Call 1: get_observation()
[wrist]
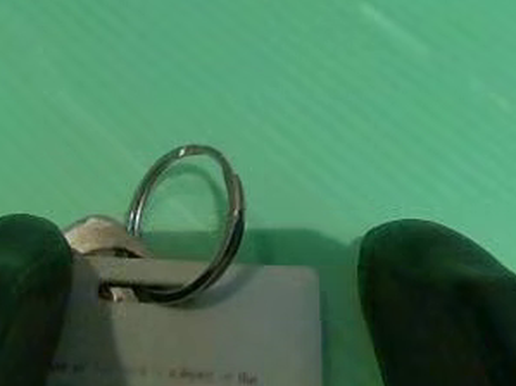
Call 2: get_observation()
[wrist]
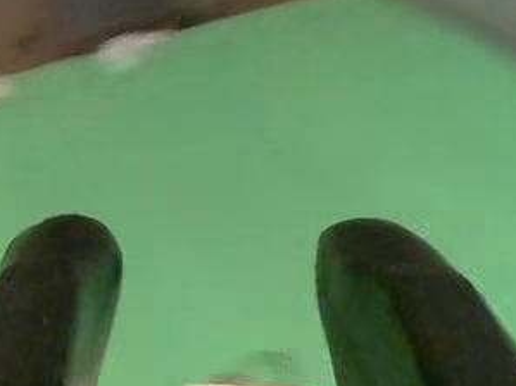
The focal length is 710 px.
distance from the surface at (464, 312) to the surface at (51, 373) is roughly 1.6 in
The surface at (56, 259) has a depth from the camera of 3.1 in.
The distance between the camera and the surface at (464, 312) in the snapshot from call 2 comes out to 2.9 in.
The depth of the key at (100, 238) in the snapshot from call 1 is 4.5 in.
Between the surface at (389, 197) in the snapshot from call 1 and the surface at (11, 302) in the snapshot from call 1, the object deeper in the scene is the surface at (389, 197) in the snapshot from call 1.
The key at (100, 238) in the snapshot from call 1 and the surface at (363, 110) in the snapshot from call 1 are 2.1 in apart.
